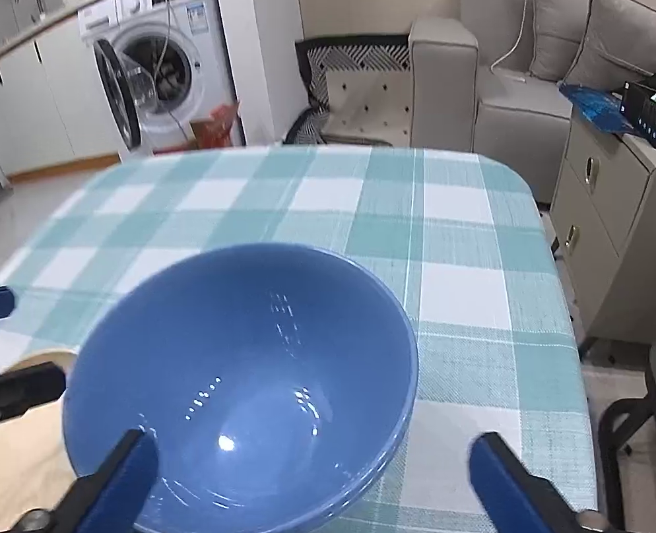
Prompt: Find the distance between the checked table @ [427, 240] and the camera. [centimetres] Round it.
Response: 39

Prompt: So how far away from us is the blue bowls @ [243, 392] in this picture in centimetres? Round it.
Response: 24

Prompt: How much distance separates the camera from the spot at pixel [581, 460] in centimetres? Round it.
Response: 20

